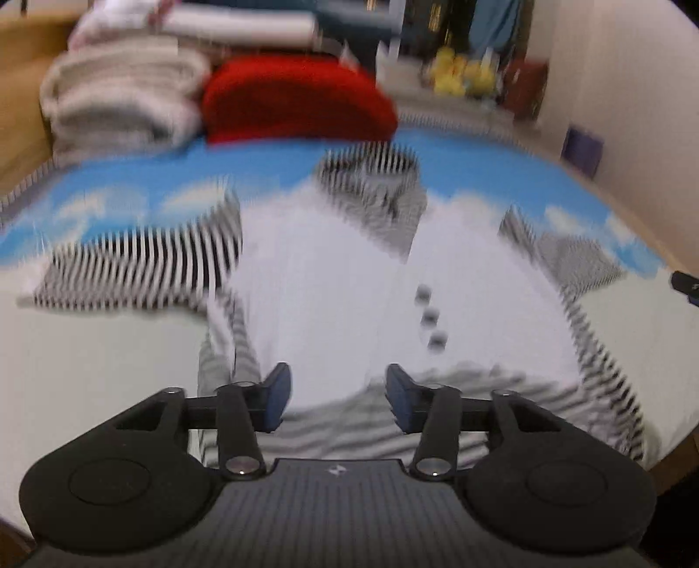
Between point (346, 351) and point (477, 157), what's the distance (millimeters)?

Between point (346, 351) and point (477, 157), the distance is 953 millimetres.

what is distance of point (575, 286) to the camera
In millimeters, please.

The estimated depth of point (575, 286) from the camera is 491 millimetres.

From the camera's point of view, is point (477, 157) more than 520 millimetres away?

Yes.

